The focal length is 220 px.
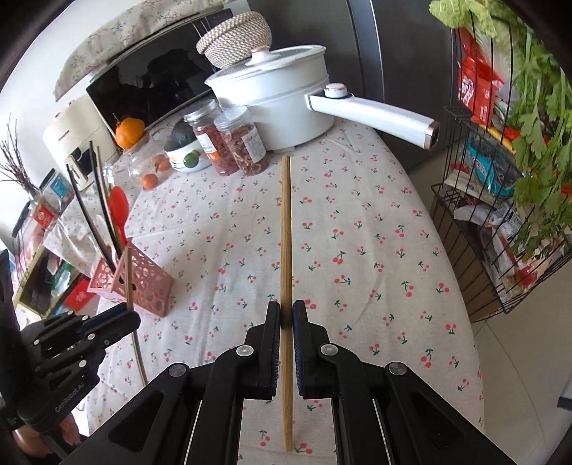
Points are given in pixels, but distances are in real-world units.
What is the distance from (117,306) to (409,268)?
0.958ft

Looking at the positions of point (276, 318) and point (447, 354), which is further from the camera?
point (447, 354)

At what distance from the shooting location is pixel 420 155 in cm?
64.5

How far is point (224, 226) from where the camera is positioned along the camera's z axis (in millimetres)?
327

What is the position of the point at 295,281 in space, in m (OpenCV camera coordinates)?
(0.009, 0.034, 0.251)

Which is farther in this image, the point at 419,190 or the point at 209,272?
the point at 419,190

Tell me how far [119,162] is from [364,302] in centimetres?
75.6

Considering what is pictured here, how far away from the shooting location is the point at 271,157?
0.394 m

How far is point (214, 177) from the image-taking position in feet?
1.342

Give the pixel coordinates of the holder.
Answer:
(147, 283)

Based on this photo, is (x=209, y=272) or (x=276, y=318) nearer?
(x=276, y=318)

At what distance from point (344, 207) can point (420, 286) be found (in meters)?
0.144

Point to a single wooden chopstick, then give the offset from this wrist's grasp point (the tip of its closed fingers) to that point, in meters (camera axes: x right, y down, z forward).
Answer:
(286, 228), offset (-0.002, -0.052, 0.016)

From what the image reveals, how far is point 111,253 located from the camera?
0.768 ft

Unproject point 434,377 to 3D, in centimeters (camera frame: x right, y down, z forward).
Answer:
(13.8, 11.8, 14.7)

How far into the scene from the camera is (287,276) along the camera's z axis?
0.132 m

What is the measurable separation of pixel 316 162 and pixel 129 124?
435mm

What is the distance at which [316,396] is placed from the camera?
0.064 metres

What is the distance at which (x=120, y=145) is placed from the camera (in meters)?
0.365

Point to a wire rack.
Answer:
[500,214]
